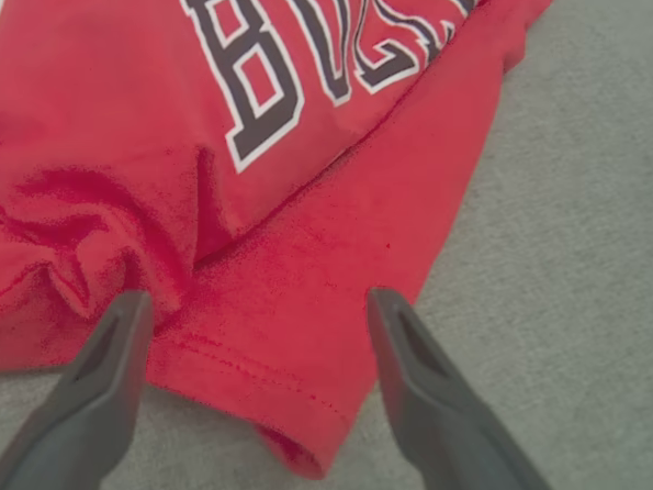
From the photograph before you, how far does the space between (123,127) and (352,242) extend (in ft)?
0.235

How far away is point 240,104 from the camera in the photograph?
5.87 inches

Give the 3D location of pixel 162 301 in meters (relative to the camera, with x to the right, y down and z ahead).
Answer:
(-0.039, 0.014, 0.126)

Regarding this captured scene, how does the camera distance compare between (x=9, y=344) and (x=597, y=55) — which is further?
(x=597, y=55)

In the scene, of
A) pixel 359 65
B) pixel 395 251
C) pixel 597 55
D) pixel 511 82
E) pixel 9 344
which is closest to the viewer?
pixel 9 344

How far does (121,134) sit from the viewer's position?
0.130 metres

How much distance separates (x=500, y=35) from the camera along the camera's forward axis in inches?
9.13

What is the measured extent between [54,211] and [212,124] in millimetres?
46

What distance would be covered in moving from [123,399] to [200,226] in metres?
0.067

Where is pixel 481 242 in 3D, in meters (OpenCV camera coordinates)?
(0.052, -0.001, 0.189)

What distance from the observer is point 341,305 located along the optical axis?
0.492ft

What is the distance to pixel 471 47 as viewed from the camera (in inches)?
8.88

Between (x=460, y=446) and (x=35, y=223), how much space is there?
0.344ft

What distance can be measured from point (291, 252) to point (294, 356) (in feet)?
0.107

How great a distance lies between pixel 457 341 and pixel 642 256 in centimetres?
9.0

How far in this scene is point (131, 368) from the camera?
84 millimetres

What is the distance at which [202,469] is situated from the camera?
0.423 ft

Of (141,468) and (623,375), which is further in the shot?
(623,375)

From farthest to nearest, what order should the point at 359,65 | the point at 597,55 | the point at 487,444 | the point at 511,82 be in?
the point at 597,55 > the point at 511,82 > the point at 359,65 > the point at 487,444

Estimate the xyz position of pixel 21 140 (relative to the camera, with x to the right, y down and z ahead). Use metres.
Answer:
(-0.076, -0.026, 0.128)

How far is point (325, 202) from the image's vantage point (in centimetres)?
16.9

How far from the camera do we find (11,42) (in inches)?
5.97
